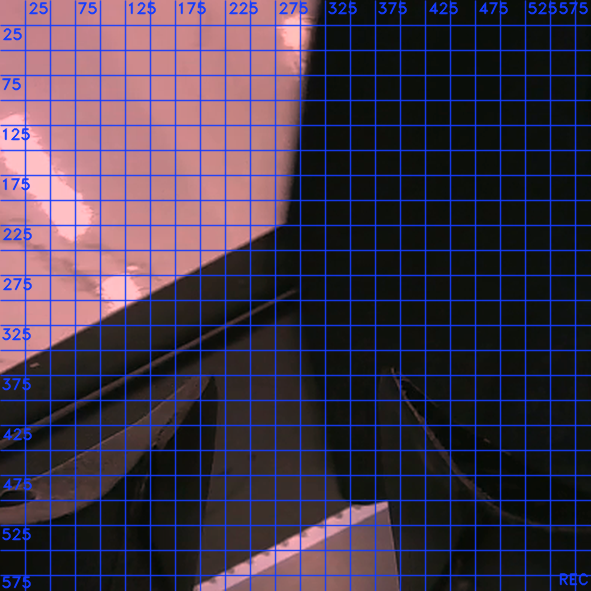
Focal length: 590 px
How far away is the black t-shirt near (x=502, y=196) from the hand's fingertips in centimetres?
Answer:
15.5
